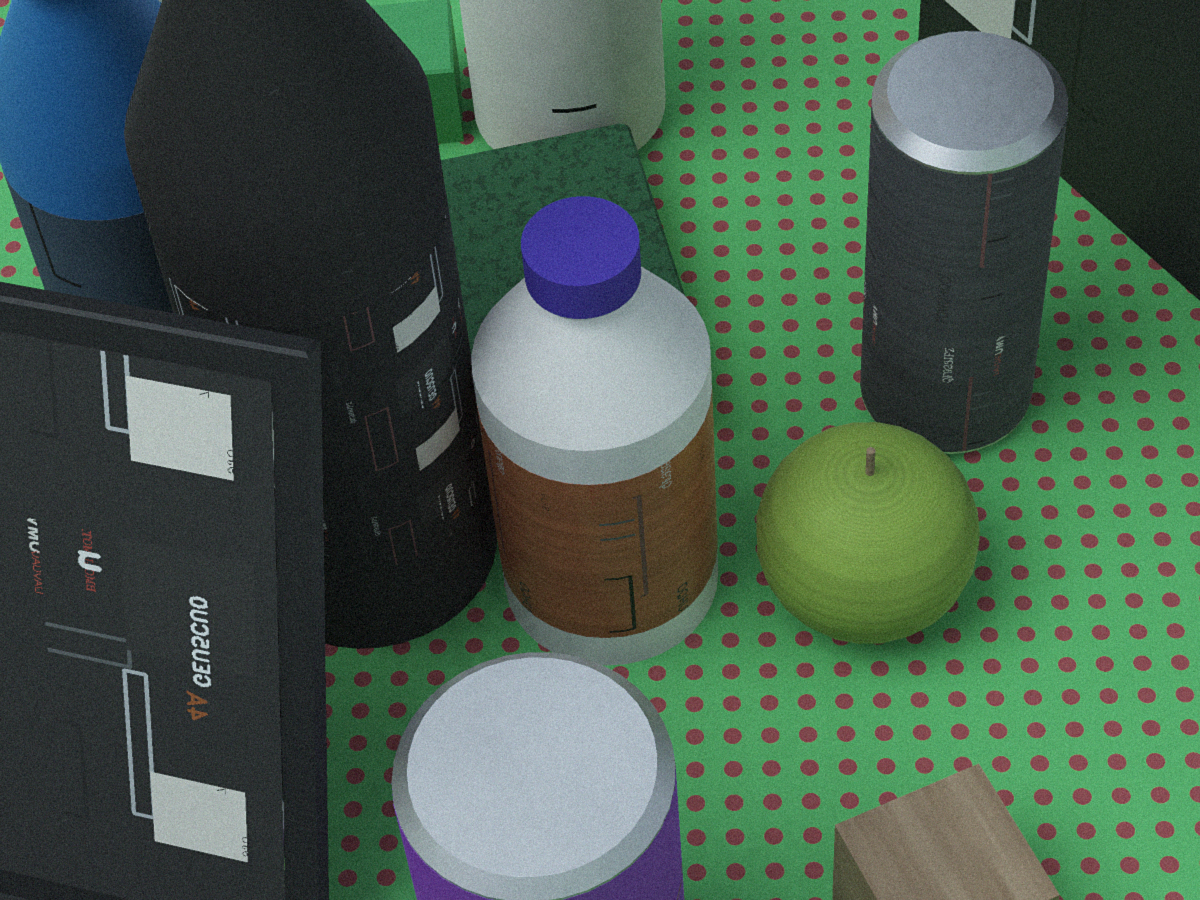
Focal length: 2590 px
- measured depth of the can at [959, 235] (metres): 0.708
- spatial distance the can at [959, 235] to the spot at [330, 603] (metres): 0.207
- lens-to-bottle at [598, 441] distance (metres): 0.670
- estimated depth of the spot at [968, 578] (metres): 0.734
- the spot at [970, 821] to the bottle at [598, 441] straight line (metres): 0.138
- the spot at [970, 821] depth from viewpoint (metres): 0.671
